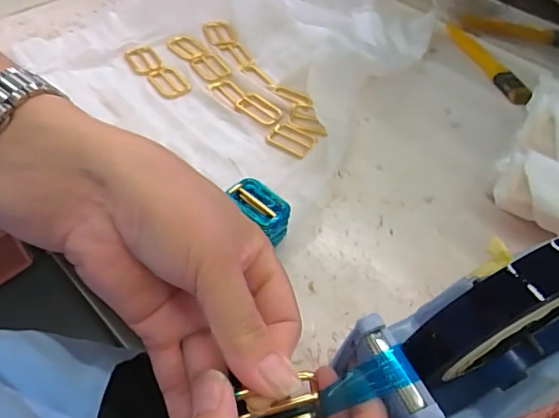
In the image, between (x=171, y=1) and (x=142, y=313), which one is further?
(x=171, y=1)

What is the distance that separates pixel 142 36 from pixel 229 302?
429mm

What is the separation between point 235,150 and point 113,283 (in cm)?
23.5

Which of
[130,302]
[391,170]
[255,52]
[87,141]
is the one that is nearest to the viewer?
[87,141]

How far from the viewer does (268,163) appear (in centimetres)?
43.5

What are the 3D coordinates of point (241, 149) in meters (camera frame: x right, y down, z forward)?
(-0.035, -0.054, 0.445)

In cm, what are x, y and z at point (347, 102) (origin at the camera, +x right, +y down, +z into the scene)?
(6.4, -10.2, 46.8)

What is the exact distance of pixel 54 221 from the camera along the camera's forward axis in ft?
0.700

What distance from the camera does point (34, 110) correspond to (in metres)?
0.215

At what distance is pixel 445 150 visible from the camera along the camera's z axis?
0.464m

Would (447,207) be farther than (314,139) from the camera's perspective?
No

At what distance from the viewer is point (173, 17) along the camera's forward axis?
561mm

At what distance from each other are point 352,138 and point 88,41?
29.3cm

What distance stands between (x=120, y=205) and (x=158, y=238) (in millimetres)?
21

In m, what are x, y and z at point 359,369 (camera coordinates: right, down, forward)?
(0.037, 0.075, 0.231)

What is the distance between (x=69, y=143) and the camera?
0.687 feet

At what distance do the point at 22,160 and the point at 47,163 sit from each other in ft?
0.038

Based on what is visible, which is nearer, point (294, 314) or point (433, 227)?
point (294, 314)

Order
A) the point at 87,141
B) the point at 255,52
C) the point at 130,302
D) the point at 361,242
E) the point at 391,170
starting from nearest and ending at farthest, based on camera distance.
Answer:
1. the point at 87,141
2. the point at 130,302
3. the point at 361,242
4. the point at 391,170
5. the point at 255,52

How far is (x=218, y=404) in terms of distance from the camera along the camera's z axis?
201mm

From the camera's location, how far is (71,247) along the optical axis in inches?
8.48

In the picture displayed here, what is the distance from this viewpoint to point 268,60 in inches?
20.76

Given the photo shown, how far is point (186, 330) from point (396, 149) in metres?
0.276
